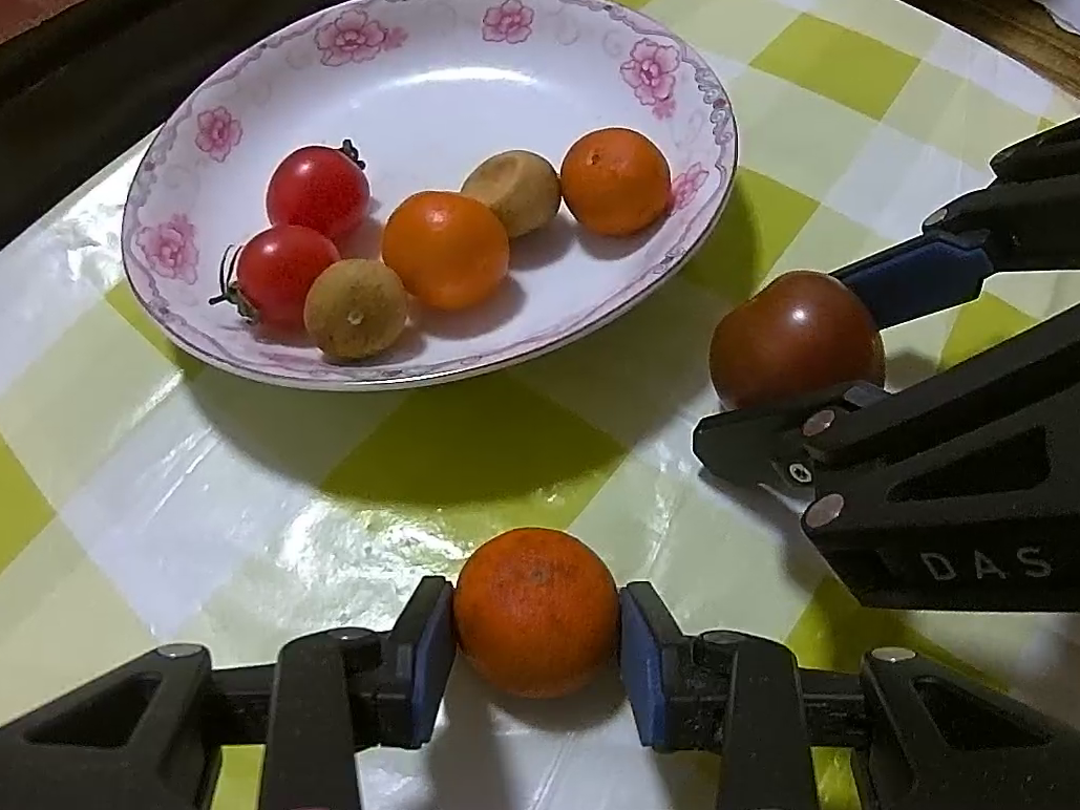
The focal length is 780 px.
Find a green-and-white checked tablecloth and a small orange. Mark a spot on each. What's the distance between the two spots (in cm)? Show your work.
Green-and-white checked tablecloth: pixel (4, 484), depth ≈ 19.3 cm
Small orange: pixel (535, 612), depth ≈ 13.9 cm
Difference across the image ≈ 15.9 cm
Depth difference = 19.3 − 13.9 = 5.4 cm
Total distance = √(difference across the image² + depth difference²) = √(15.9² + 5.4²) = 16.8 cm
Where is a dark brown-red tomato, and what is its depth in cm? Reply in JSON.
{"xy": [793, 339], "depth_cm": 16.4}
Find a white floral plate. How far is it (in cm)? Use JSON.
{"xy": [424, 43], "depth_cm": 26.5}
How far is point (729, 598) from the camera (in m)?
0.17
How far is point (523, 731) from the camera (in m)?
0.15
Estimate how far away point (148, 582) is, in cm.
17.7
